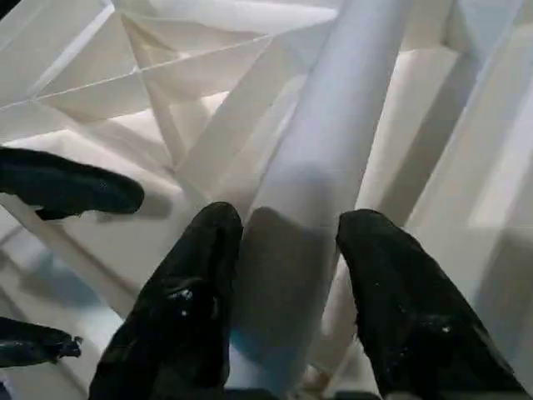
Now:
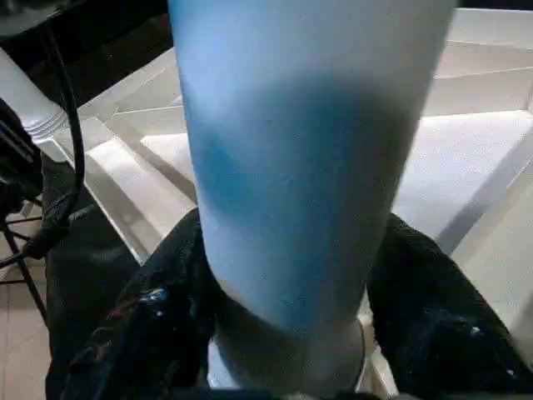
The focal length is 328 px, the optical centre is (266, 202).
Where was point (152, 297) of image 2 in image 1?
on the gripper
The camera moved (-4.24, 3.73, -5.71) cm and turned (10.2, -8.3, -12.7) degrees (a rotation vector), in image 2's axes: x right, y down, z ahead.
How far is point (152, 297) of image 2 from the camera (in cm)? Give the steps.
In image 1: it moves with the camera, so can't triangulate
Depth ≈ 6.8 cm
